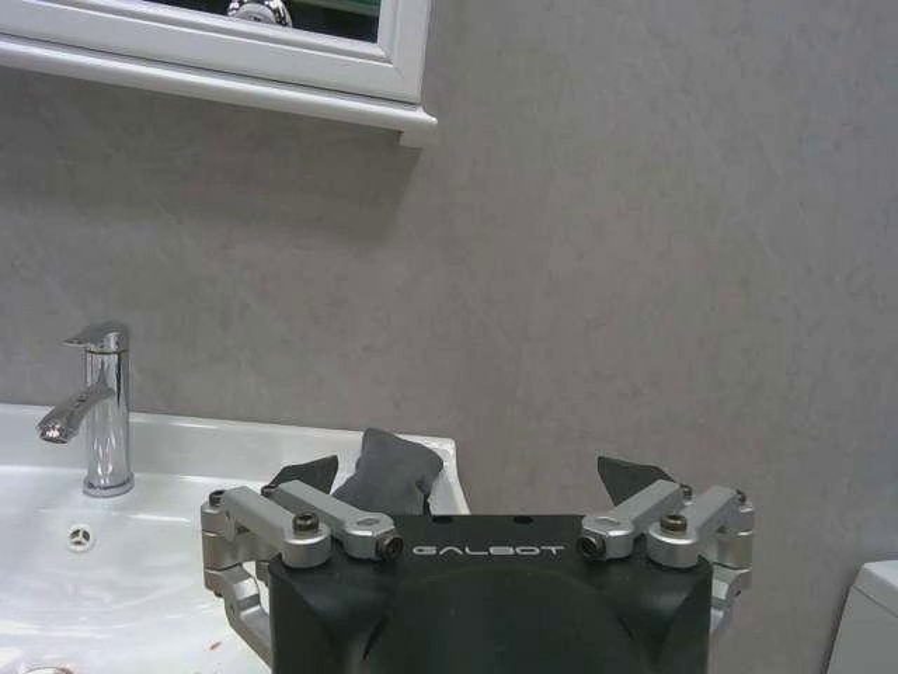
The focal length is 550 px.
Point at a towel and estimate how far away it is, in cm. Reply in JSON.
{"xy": [382, 471], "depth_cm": 56.2}
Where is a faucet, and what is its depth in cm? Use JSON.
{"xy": [97, 423], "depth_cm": 55.7}
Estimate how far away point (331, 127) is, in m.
0.604
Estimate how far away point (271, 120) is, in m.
0.598
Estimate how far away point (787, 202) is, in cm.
67.2
